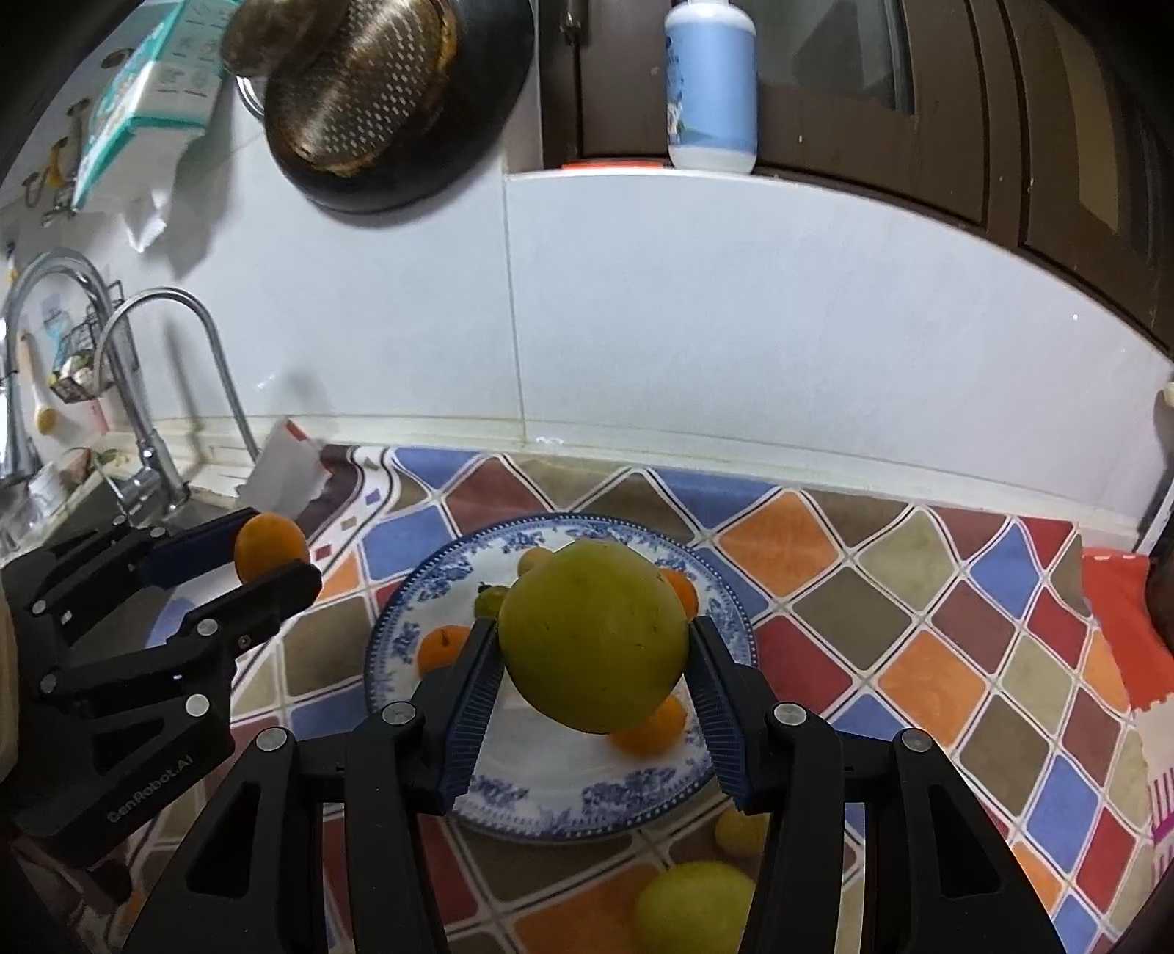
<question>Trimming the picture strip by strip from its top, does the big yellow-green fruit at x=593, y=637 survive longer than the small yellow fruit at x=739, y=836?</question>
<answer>no</answer>
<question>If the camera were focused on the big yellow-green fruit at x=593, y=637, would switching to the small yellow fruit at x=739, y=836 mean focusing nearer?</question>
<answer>no</answer>
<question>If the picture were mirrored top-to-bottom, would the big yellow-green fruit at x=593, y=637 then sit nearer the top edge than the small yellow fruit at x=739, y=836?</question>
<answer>no</answer>
